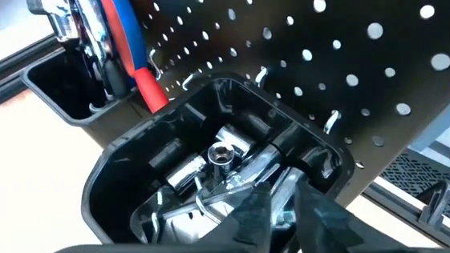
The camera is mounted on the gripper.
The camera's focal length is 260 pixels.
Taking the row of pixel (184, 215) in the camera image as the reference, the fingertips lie above it.
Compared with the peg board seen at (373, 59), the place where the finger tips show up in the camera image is lower.
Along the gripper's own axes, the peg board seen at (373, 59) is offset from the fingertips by 3.7 centimetres to the right, 5.1 centimetres up and 1.5 centimetres forward.
